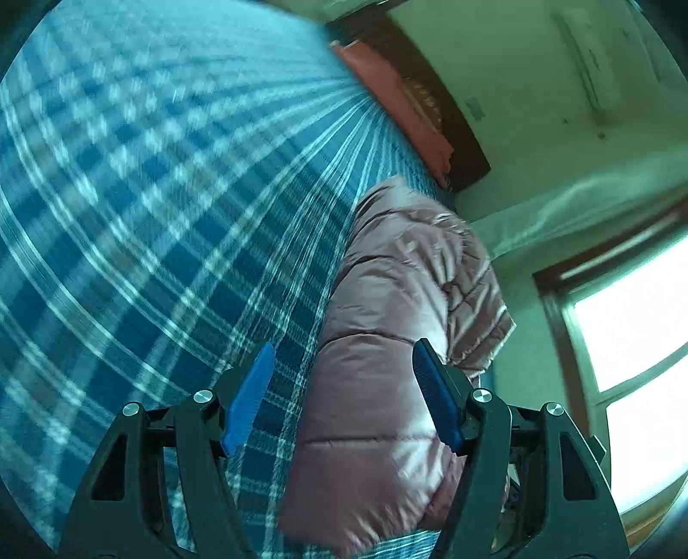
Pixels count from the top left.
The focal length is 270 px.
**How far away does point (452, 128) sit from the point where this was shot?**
The depth is 5.7 feet.

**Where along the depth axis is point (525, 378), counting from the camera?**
Around 3.3 feet.

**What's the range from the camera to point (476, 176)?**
It's roughly 6.6 feet from the lens.

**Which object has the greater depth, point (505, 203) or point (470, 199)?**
It would be point (470, 199).

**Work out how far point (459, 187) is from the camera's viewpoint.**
The camera is 6.8 feet from point (459, 187).

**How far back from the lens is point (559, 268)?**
Roughly 3.7 feet from the viewpoint.

